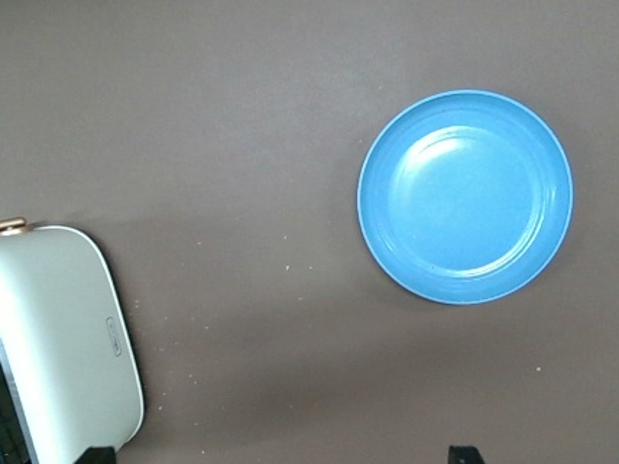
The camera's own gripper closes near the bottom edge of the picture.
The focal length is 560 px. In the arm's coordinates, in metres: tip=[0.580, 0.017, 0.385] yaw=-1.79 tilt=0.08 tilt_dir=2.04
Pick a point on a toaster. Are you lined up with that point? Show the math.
Toaster: pixel (70, 341)
Spot straight below the gripper: (333, 254)
Offset right in the image ≈ -0.208 m
Offset up in the image ≈ -0.050 m
Image right, in the arm's axes = (cos(yaw), sin(yaw)) = (cos(-1.79), sin(-1.79)) = (-0.217, -0.976)
Image up, in the arm's axes = (-sin(yaw), cos(yaw)) = (0.976, -0.217)
Move = offset right · image right + offset up · image up = -0.208 · (-0.217, -0.976) + (-0.050) · (0.976, -0.217) = (-0.004, 0.214) m
Goal = tip + move = (0.580, 0.017) + (-0.004, 0.214) = (0.576, 0.231) m
Distance to move = √((-0.004)² + 0.214²) = 0.214 m
Lined up (within 0.02 m)? 0.214 ≥ 0.02, so no
